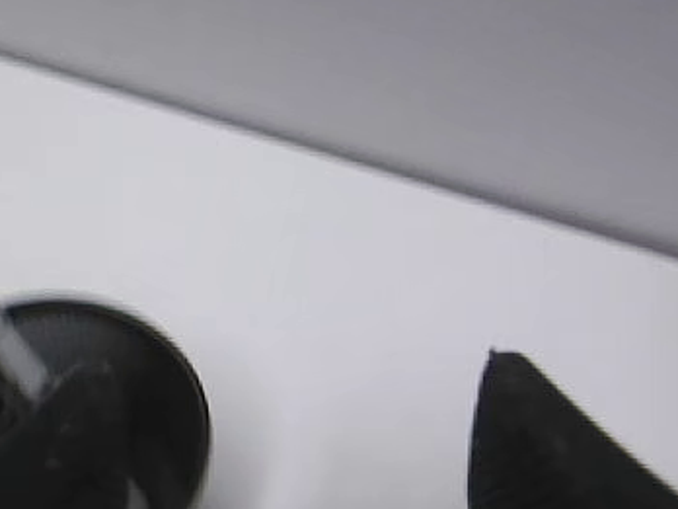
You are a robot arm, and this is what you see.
From the camera, how far is the spot at (628, 20)? Use inches.

Around 12.3 inches.

Is the spot at (102, 151) out past 9 inches from the camera?

yes

distance camera the holder at (176, 410)
Use inches.

I'd say 9.8 inches.

Given the spot at (421, 176) and the spot at (133, 338), return the one closer to the camera.

That's the spot at (133, 338).

the depth at the spot at (562, 279)? Use inches.

It's roughly 15.7 inches from the lens.

